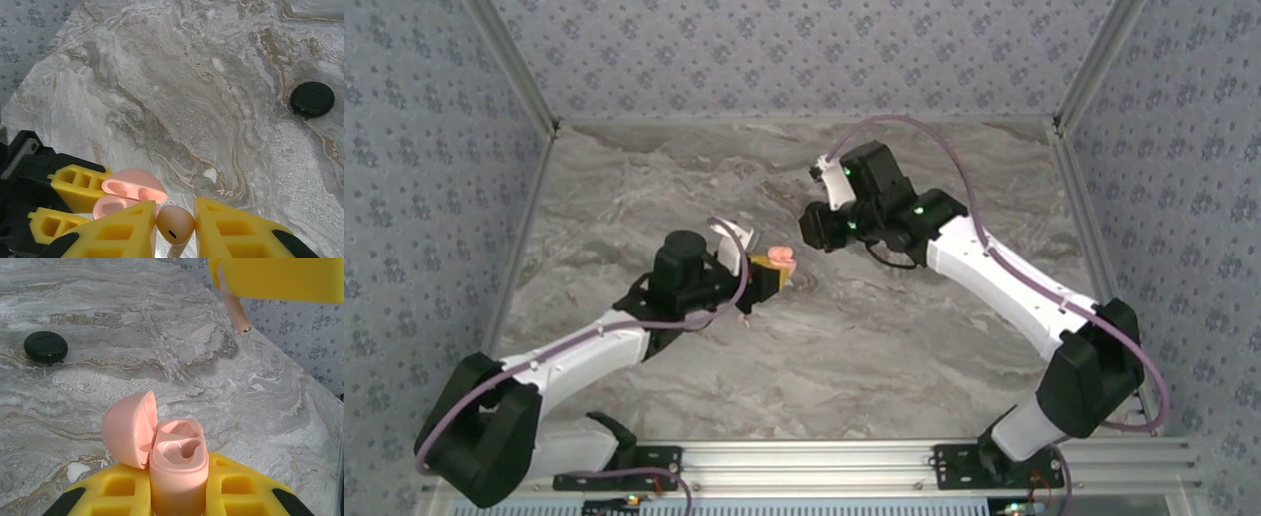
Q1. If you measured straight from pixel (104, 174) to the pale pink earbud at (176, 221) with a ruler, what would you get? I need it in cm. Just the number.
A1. 9.8

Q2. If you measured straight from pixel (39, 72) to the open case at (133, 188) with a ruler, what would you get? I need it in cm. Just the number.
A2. 50.8

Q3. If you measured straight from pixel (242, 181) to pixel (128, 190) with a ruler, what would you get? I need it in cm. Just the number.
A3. 18.6

